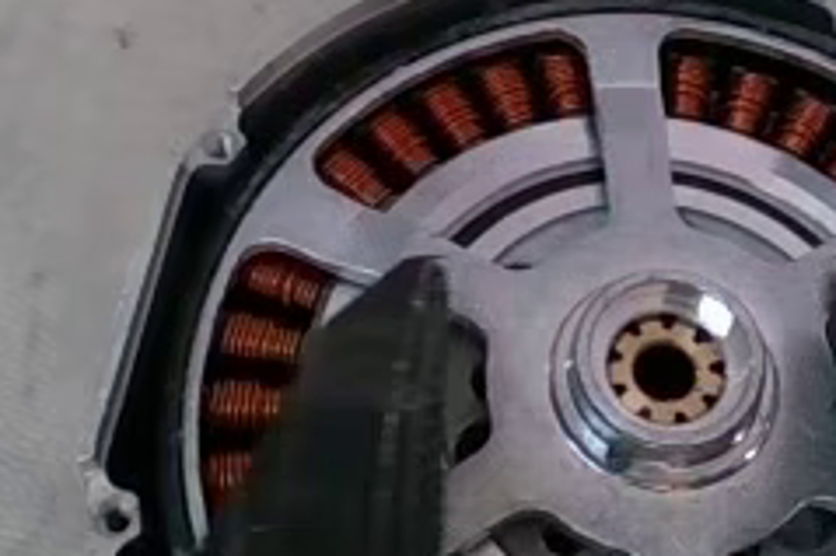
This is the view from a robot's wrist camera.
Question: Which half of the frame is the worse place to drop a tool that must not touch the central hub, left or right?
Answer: Right.

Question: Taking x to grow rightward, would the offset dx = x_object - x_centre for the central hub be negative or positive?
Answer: Positive.

